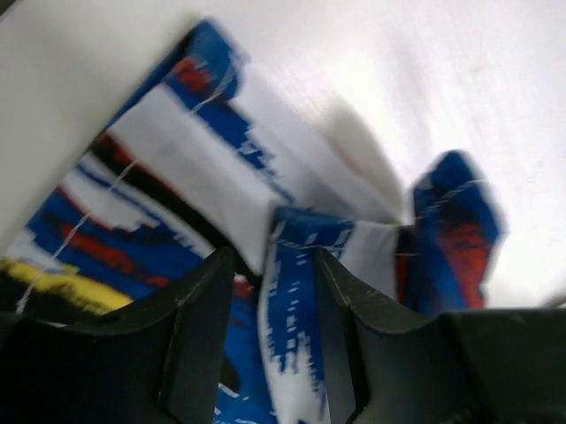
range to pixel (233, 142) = 138 mm
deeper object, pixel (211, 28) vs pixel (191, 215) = Pixel (191, 215)
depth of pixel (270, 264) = 163 mm
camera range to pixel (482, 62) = 157 mm
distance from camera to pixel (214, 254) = 131 mm
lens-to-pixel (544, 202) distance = 210 mm
